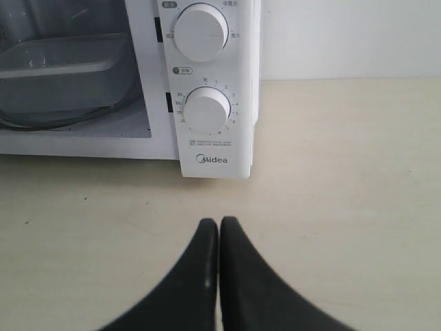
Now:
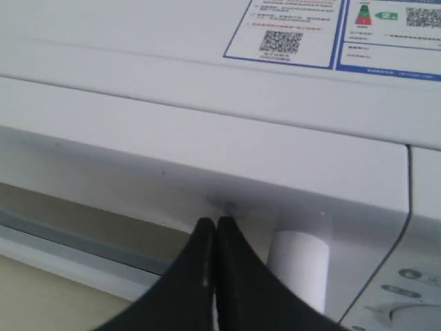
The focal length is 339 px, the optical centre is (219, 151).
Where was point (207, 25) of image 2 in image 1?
out of view
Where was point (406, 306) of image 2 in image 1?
[176, 19]
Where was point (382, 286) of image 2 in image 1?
[162, 4]
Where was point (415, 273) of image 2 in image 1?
out of view
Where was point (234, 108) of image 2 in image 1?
out of view
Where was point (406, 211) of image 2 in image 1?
out of view
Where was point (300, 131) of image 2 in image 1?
out of view
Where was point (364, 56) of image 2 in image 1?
out of view
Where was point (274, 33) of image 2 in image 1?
out of view
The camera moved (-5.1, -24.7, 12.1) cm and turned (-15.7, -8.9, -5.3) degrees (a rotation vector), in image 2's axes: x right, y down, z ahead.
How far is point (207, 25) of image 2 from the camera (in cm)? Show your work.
In image 1: out of view, so can't triangulate
Depth: about 15.9 cm
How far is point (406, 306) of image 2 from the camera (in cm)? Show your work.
In image 1: (176, 19)
Lens distortion: small
Without the rotation = (176, 19) rotated by (15.7, 8.9, 5.3) degrees = (246, -105)
Parallax in y = -105 - 306 = -411 px
Pixels from centre = -105 - 151 = -256 px
Depth = (focal length * move down - pixels from centre * move ahead) / parallax = (339 * (-24.7) - (-256) * 12.1) / (-411) = (-8373.3 - (-3097.6)) / (-411) = -5275.7 / (-411) = 12.8 cm
